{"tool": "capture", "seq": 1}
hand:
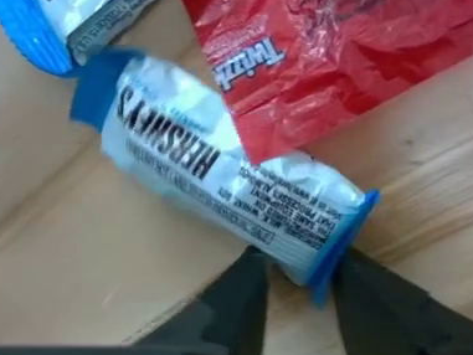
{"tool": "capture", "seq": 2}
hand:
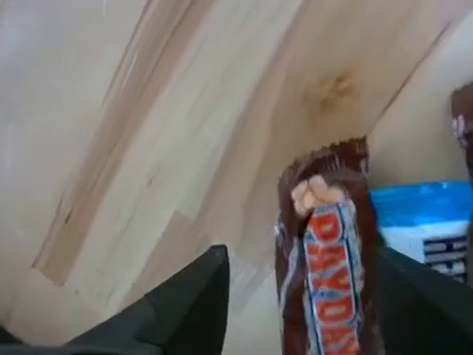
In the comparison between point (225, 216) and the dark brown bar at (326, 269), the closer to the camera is the dark brown bar at (326, 269).
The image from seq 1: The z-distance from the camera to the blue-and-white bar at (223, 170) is ten centimetres.
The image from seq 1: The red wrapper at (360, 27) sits nine centimetres from the camera.
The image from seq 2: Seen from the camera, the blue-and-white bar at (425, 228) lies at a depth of twelve centimetres.
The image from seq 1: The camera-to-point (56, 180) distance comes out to thirteen centimetres.
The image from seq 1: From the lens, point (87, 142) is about thirteen centimetres away.
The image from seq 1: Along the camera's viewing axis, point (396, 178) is ten centimetres out.
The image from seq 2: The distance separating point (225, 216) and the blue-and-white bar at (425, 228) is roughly seven centimetres.
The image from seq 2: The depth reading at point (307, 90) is thirteen centimetres.
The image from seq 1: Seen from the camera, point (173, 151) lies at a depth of ten centimetres.
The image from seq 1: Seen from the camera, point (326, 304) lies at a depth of eleven centimetres.
